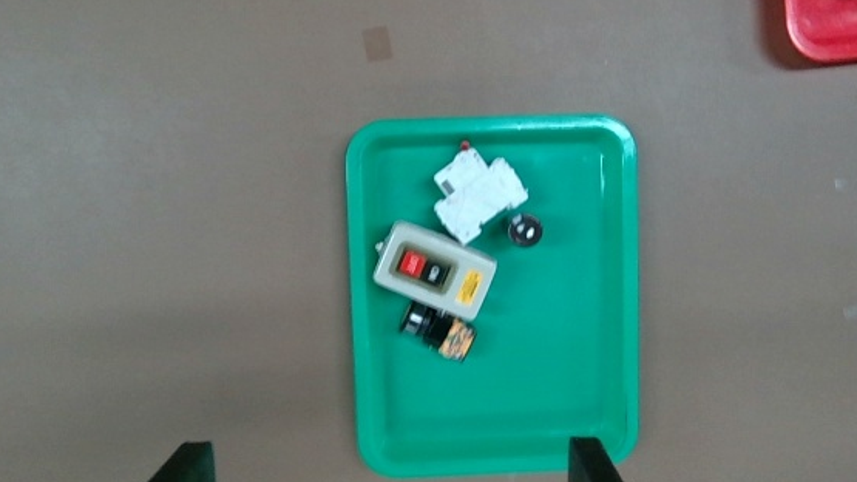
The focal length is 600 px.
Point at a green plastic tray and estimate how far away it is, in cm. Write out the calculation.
Pixel: (545, 376)
Edges: (489, 118), (501, 472)
Apparent size = √((501 - 489)² + (472 - 118)²) = 354 px
Physical size ≈ 32.8 cm
Depth = focal length × physical size / apparent size = 600 × 32.8 / 354 = 55.6 cm
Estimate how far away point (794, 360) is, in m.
0.59
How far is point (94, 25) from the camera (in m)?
0.54
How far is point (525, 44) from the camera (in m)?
0.56
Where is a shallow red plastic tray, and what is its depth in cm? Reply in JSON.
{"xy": [837, 25], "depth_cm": 56.2}
